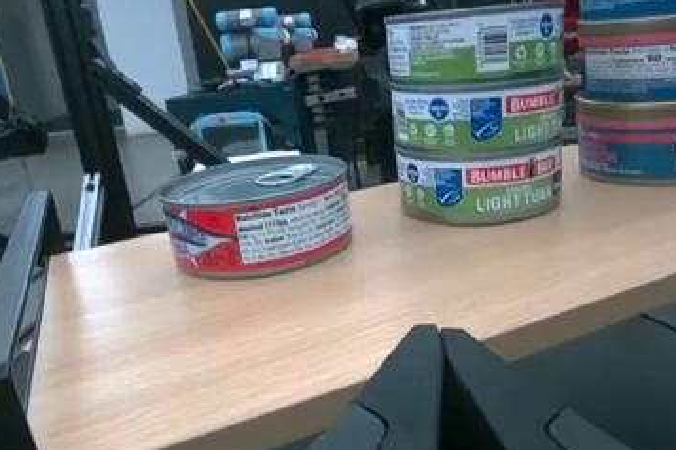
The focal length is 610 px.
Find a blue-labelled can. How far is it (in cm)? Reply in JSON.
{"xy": [658, 59], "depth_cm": 29.8}
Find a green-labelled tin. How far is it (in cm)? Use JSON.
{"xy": [461, 188], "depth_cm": 28.2}
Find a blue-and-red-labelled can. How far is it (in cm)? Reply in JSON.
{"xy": [658, 144], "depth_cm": 31.1}
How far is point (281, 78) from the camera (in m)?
2.805
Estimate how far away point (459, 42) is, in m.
0.260
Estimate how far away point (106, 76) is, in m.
0.702
